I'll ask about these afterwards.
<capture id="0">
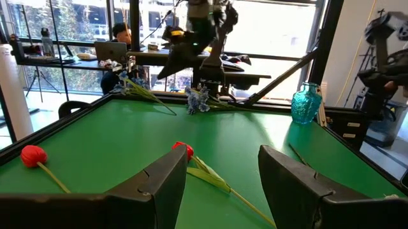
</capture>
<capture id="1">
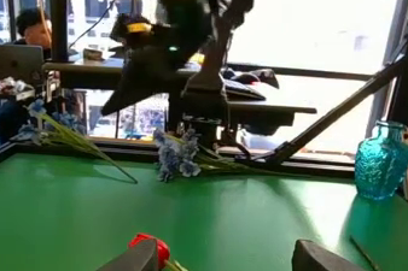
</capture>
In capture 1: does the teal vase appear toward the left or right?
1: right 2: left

1

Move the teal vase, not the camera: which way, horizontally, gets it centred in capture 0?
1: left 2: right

1

